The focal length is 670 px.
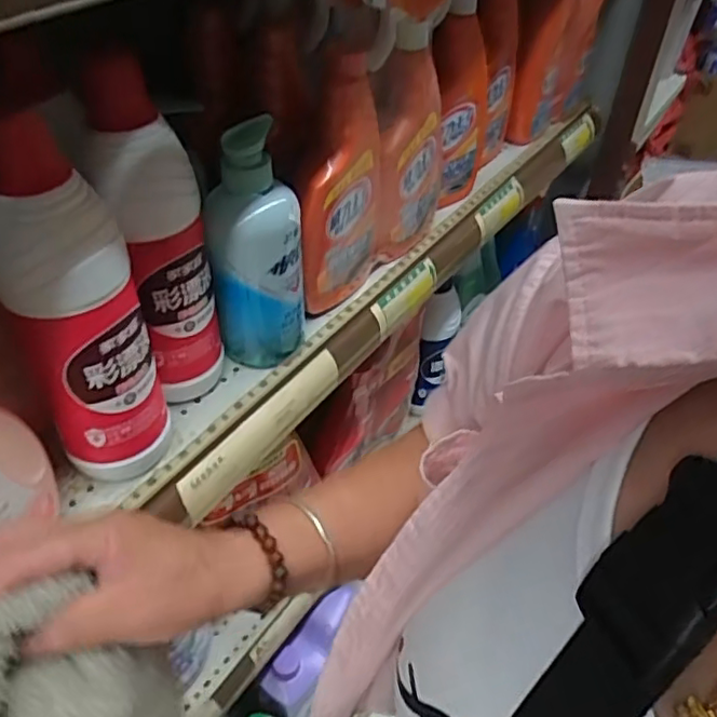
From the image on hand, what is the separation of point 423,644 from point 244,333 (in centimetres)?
34.1

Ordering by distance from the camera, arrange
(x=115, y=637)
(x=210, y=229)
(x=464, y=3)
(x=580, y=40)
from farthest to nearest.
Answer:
(x=580, y=40)
(x=464, y=3)
(x=210, y=229)
(x=115, y=637)

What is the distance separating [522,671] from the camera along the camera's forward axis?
22.7cm

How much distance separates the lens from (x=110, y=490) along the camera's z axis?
1.537 feet

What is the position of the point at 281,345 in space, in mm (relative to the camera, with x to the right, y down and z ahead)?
(-65, -11, 567)

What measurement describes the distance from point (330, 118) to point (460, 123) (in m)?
0.247

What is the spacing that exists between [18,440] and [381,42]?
15.72 inches

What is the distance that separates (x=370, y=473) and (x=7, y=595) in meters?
0.200

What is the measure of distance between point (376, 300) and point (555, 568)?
428 millimetres

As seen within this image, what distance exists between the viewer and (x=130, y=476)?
47.4cm

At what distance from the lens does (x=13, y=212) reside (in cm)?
33.6

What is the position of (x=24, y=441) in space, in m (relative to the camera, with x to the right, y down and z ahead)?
(-0.200, 0.049, 0.401)

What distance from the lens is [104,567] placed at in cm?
30.9

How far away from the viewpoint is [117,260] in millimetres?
380

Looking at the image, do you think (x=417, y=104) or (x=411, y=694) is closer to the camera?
(x=411, y=694)

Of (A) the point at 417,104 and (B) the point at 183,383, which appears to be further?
(A) the point at 417,104

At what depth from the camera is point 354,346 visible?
61.8cm

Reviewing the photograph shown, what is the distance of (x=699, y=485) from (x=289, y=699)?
77.1cm

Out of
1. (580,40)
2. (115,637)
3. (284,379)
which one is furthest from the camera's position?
(580,40)

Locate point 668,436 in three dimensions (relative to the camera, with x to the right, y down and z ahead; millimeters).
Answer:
(100, 25, 217)

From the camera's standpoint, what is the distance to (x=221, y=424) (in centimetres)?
51.9

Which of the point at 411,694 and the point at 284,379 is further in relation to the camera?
the point at 284,379

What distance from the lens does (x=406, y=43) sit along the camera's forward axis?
561 millimetres
